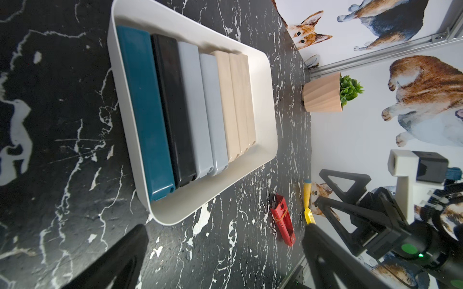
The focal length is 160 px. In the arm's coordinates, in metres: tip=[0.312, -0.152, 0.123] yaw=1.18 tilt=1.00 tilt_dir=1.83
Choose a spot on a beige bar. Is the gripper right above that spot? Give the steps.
Beige bar: pixel (230, 124)
Going straight down, the gripper lands at: (153, 204)
Error right in the image ≈ 0.097 m
Error up in the image ≈ 0.080 m
Image right, in the arm's axes = (cos(yaw), sin(yaw)) = (cos(1.18), sin(1.18)) = (0.381, 0.925)
Image up, in the arm's axes = (-sin(yaw), cos(yaw)) = (-0.925, 0.381)
Move = error right × image right + error up × image up = 0.097 × (0.381, 0.925) + 0.080 × (-0.925, 0.381) = (-0.037, 0.120) m
New position = tip + move = (0.312, -0.152) + (-0.037, 0.120) = (0.275, -0.032) m
Distance to move = √((-0.037)² + 0.120²) = 0.126 m
Lined up (within 0.02 m)? 0.126 ≥ 0.02, so no
